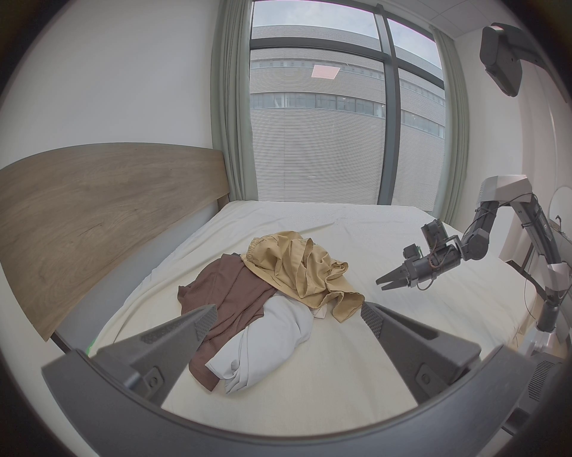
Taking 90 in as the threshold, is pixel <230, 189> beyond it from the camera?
nope

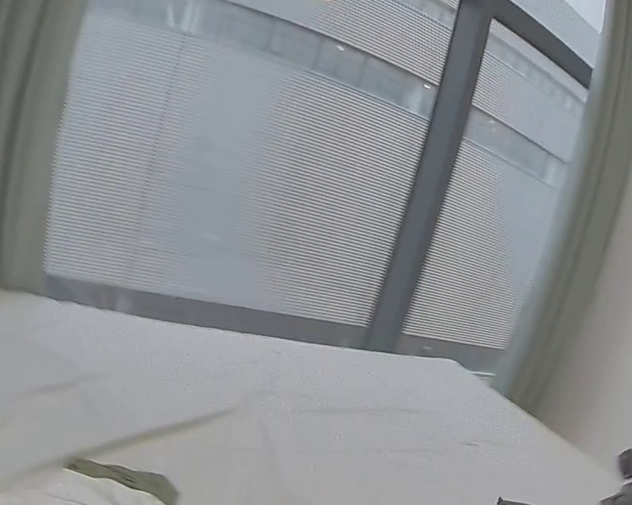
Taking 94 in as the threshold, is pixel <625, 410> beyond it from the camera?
nope

